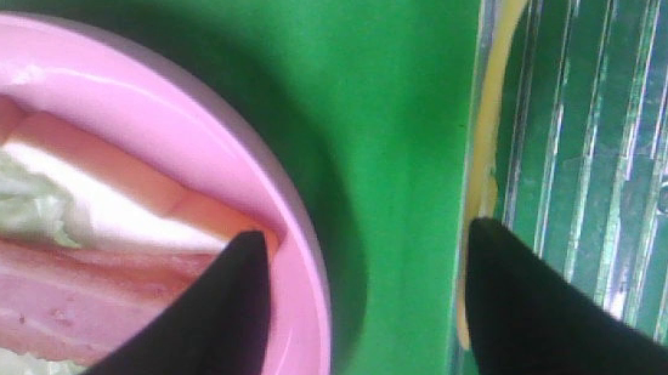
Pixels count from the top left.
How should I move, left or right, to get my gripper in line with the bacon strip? Left.
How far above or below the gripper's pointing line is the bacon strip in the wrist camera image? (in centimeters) Down 6.8 centimeters.
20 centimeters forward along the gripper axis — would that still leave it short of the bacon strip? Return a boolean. False
